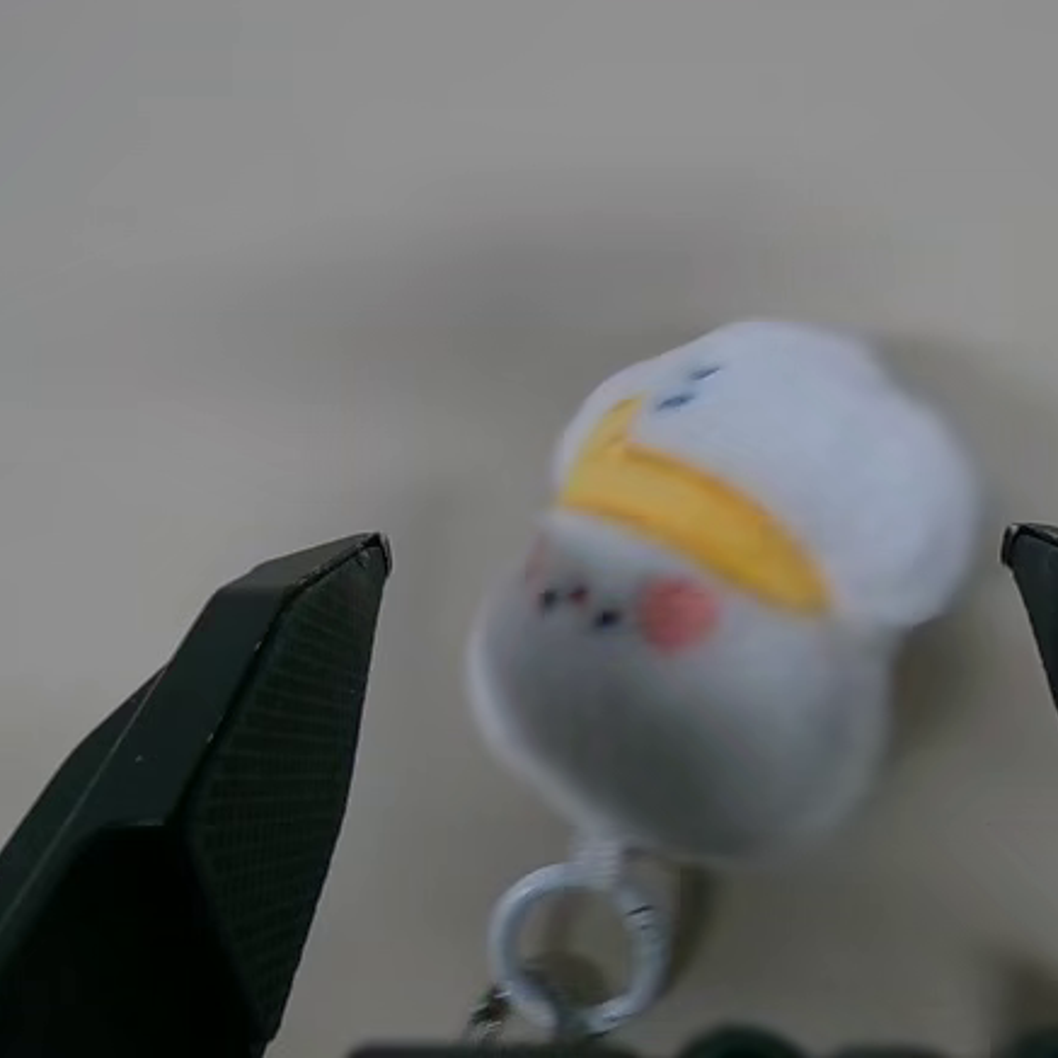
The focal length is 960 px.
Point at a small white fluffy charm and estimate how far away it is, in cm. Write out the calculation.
Location: (761, 514)
Endpoints: (612, 841), (840, 335)
Apparent size = sqrt((840 - 612)^2 + (841 - 335)^2) = 555 px
Real size ≈ 6.5 cm
Distance from the camera = focal length * real size / apparent size = 960 * 6.5 / 555 = 11.2 cm
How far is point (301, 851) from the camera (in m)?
0.078
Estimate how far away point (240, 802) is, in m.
0.066
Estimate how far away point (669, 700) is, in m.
0.099
